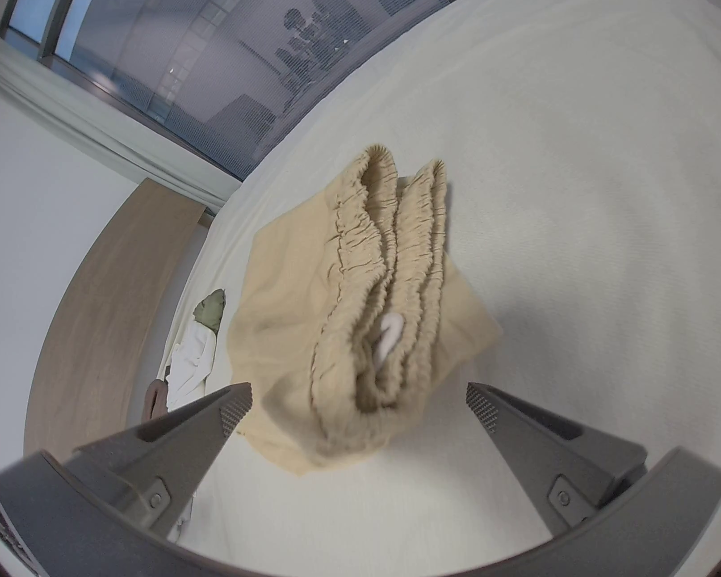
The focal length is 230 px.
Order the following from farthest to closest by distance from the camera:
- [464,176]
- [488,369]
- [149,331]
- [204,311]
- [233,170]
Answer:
[233,170] → [149,331] → [204,311] → [464,176] → [488,369]

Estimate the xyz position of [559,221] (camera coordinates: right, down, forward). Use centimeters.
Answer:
(10.0, -3.2, 9.0)

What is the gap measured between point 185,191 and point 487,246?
51.64 inches

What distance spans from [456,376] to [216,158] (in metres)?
1.336

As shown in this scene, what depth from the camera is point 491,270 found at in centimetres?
10.8

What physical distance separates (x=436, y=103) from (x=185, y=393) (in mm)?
527

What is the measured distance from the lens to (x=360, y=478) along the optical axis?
107 millimetres

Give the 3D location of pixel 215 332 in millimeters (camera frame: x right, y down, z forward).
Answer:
(-254, 81, 363)

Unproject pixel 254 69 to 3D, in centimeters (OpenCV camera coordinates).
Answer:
(-43.5, -88.4, 64.5)

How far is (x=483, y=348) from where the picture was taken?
97 mm

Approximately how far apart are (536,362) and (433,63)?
0.407 m

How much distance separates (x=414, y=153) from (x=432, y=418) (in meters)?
0.206

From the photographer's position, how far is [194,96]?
681 mm

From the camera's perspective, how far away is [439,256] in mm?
122

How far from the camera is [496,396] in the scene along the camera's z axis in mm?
69

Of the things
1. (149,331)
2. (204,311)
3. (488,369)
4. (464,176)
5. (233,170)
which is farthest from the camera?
(233,170)

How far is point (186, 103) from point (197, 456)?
4.352 ft

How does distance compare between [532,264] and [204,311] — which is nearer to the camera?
[532,264]

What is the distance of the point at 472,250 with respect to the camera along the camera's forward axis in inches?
4.68

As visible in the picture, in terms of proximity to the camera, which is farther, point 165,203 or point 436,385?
point 165,203

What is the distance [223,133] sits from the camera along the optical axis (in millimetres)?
855

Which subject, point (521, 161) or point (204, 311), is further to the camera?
point (204, 311)

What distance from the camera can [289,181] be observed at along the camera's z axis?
40.2 centimetres
